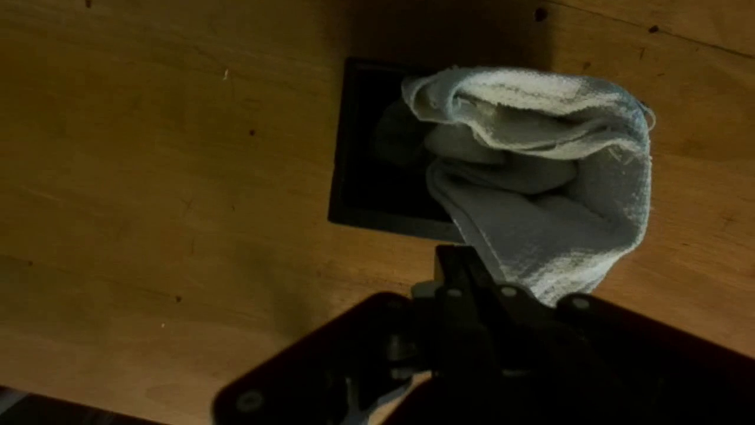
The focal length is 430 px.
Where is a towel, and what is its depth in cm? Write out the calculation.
Location: (538, 139)
Opposite edges: (426, 180), (649, 193)
Span in the image = sqrt((649 - 426)^2 + (193 - 180)^2) = 223 px
Physical span: about 10.6 cm
Distance from the camera = focal length * physical span / span in the image = 430 * 10.6 / 223 = 20.4 cm
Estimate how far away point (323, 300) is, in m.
0.382
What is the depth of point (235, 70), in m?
0.321
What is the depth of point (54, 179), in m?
0.358
